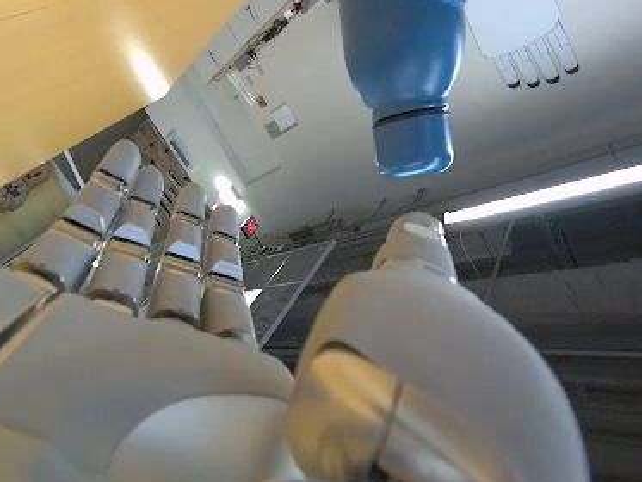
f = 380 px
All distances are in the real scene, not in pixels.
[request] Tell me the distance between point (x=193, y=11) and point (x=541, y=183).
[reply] Roughly 4.01 metres.
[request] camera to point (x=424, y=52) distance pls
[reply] Approximately 0.21 metres.
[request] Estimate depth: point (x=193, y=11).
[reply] It's about 1.03 metres away.
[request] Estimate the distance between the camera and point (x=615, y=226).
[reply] It's 3.70 metres away.
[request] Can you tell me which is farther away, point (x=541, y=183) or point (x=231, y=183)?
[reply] Point (x=231, y=183), by depth.
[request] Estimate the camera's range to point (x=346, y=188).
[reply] It's roughly 5.43 metres from the lens.
